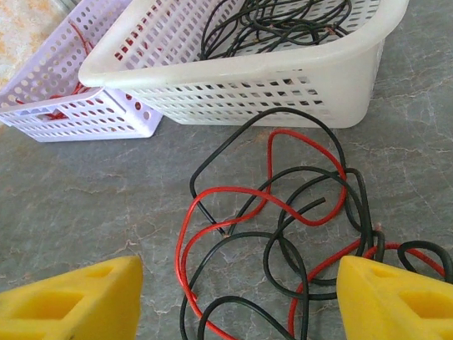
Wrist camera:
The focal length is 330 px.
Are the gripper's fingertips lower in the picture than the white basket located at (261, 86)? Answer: Yes.
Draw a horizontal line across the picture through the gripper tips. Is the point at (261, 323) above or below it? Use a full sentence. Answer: The point at (261, 323) appears below the gripper tips in the picture.
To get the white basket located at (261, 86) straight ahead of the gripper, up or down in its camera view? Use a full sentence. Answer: In the gripper's camera frame, the direction toward the white basket located at (261, 86) is up.
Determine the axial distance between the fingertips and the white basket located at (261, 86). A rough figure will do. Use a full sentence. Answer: The remaining forward travel before the fingers are even with the white basket located at (261, 86) is 142 mm.
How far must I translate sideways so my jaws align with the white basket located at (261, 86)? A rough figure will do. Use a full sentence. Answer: Relative to the jaws, the side-to-side position of the white basket located at (261, 86) is 14 mm to the right.
